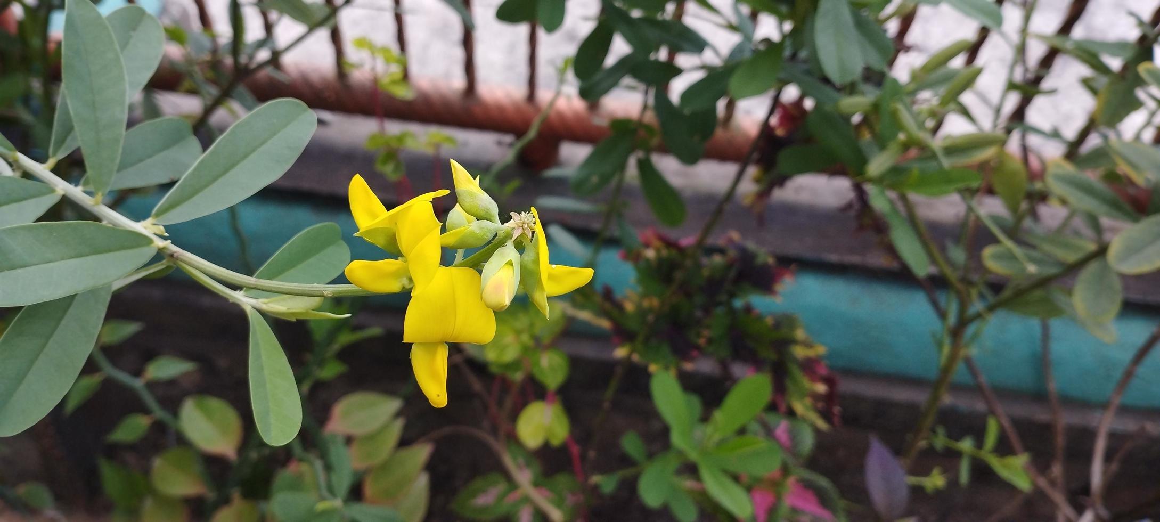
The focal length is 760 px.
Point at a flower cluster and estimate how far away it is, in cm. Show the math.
Pixel: (462, 281)
Opposite edges: (355, 234), (585, 283)
Apparent size = √((585 − 355)² + (283 − 234)²) = 235 px
True size ≈ 5.9 cm
Depth = focal length × true size ÷ apparent size = 760 × 5.9 ÷ 235 = 19.1 cm
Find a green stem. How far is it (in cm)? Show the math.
Pixel: (180, 253)
Opposite edges: (13, 159), (368, 295)
Apparent size = √((368 − 13)² + (295 − 159)²) = 380 px
True size ≈ 10.4 cm
Depth = focal length × true size ÷ apparent size = 760 × 10.4 ÷ 380 = 20.8 cm
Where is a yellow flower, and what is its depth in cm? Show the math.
Pixel: (427, 279)
Opposite edges: (357, 175), (446, 402)
Apparent size = √((446 − 357)² + (402 − 175)²) = 244 px
True size ≈ 6.1 cm
Depth = focal length × true size ÷ apparent size = 760 × 6.1 ÷ 244 = 19.0 cm
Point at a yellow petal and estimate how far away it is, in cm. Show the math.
Pixel: (449, 310)
Opposite edges: (402, 319), (483, 303)
Apparent size = √((483 − 402)² + (319 − 303)²) = 83 px
True size ≈ 2.0 cm
Depth = focal length × true size ÷ apparent size = 760 × 2.0 ÷ 83 = 18.3 cm
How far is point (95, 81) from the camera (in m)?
0.233
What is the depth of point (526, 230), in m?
0.190
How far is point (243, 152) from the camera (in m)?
0.248
